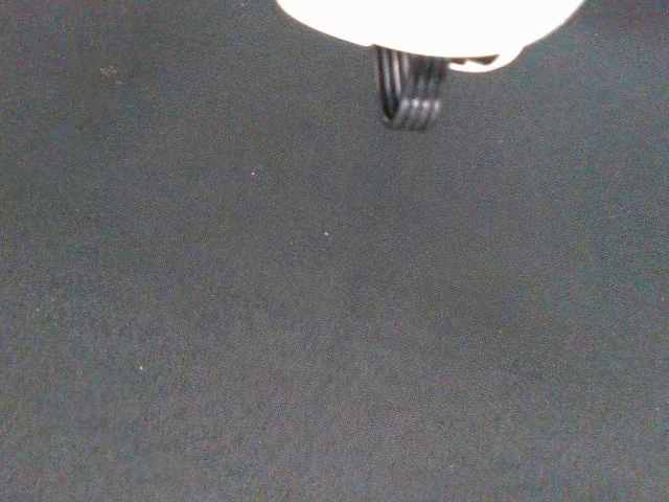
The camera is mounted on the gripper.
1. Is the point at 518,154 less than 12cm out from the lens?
No
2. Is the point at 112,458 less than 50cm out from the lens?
Yes
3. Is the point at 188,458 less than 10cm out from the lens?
No
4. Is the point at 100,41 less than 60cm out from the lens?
Yes
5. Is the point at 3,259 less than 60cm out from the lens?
Yes
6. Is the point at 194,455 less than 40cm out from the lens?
Yes
